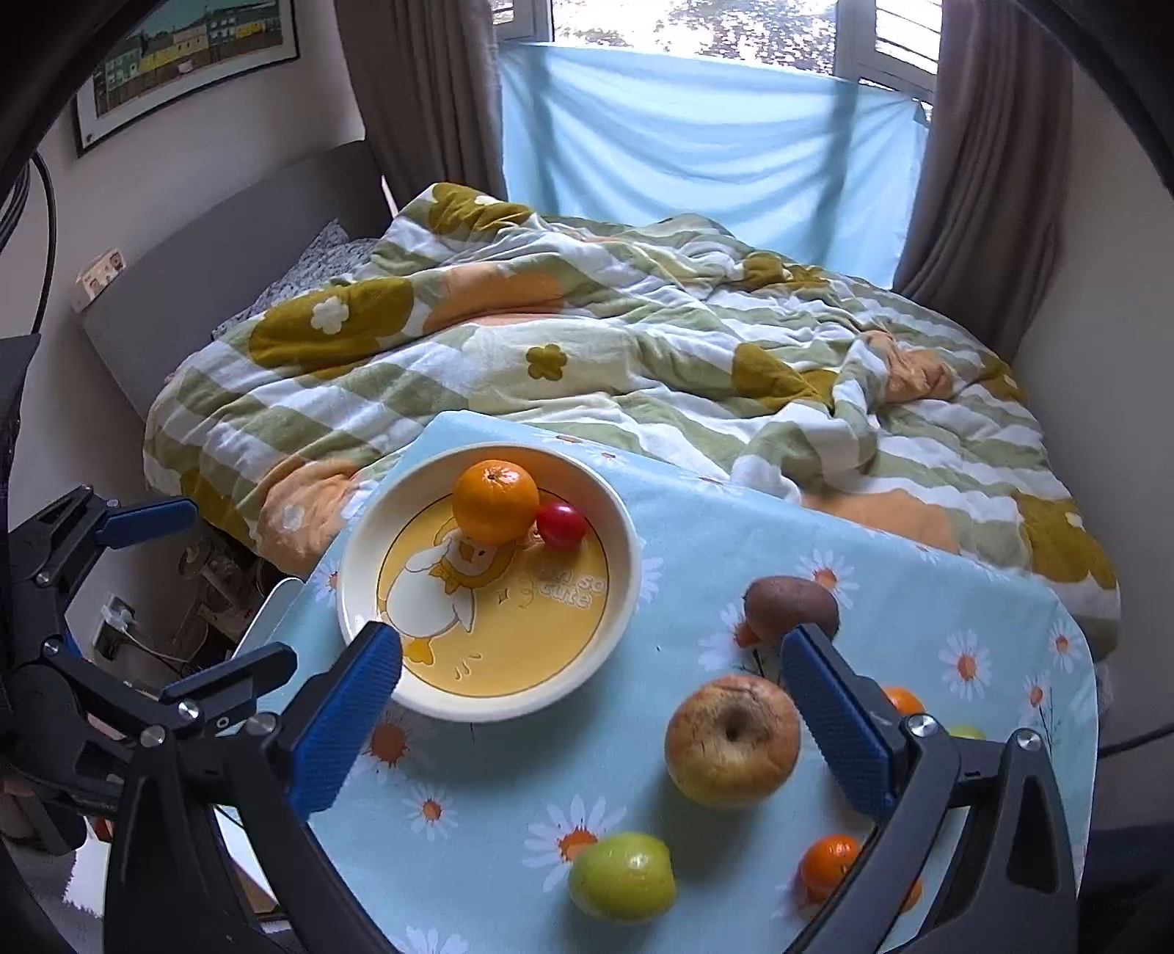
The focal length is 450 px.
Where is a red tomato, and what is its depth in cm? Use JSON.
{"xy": [560, 525], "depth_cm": 29.4}
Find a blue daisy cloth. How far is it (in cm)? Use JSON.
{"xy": [454, 829], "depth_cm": 20.3}
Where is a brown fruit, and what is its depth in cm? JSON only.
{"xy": [731, 740], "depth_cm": 19.0}
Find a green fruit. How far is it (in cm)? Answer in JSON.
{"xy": [621, 879], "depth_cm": 15.2}
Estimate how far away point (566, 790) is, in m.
0.220
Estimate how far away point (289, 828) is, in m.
0.043
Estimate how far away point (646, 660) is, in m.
0.268
